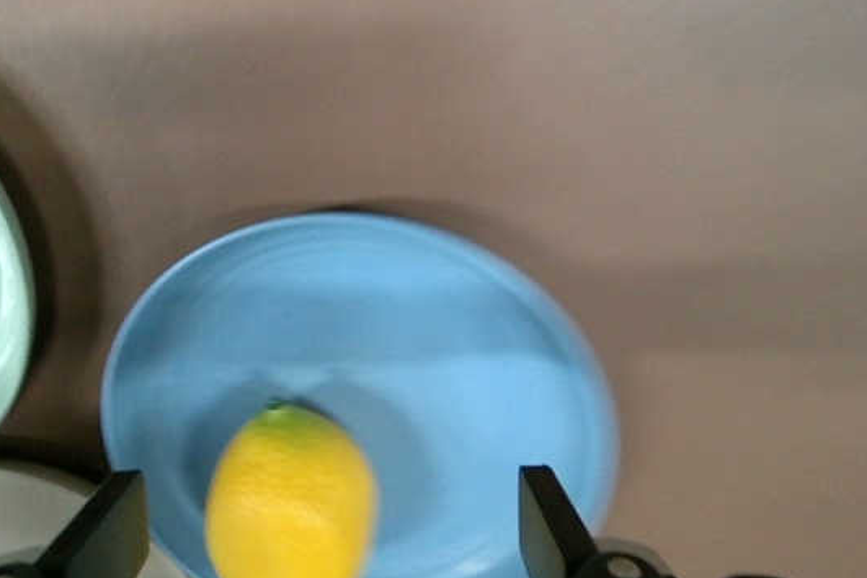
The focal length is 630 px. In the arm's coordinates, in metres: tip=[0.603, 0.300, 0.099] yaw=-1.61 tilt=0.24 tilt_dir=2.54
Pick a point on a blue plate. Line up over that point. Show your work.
Blue plate: pixel (471, 358)
Where the gripper would land: (376, 324)
Error right in the picture: about 0.037 m
Error up in the picture: about -0.013 m
Picture right, in the arm's axes = (cos(yaw), sin(yaw)) = (cos(-1.61), sin(-1.61)) = (-0.039, -0.999)
Picture up, in the arm's axes = (-sin(yaw), cos(yaw)) = (0.999, -0.039)
Move = error right * picture right + error up * picture up = 0.037 * (-0.039, -0.999) + (-0.013) * (0.999, -0.039) = (-0.014, -0.036) m
Goal = tip + move = (0.603, 0.300) + (-0.014, -0.036) = (0.589, 0.264) m
Length of the move = sqrt((-0.014)^2 + (-0.036)^2) = 0.039 m
Lined up before moving (within 0.02 m)? 0.039 >= 0.02, so no
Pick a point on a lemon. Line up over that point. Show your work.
Lemon: pixel (291, 515)
Where the gripper would land: (376, 324)
Error right in the picture: about -0.025 m
Error up in the picture: about -0.052 m
Picture right, in the arm's axes = (cos(yaw), sin(yaw)) = (cos(-1.61), sin(-1.61)) = (-0.039, -0.999)
Picture up, in the arm's axes = (-sin(yaw), cos(yaw)) = (0.999, -0.039)
Move = error right * picture right + error up * picture up = -0.025 * (-0.039, -0.999) + (-0.052) * (0.999, -0.039) = (-0.051, 0.027) m
Goal = tip + move = (0.603, 0.300) + (-0.051, 0.027) = (0.552, 0.327) m
Length of the move = sqrt((-0.051)^2 + 0.027^2) = 0.058 m
Lined up before moving (within 0.02 m)? 0.058 >= 0.02, so no
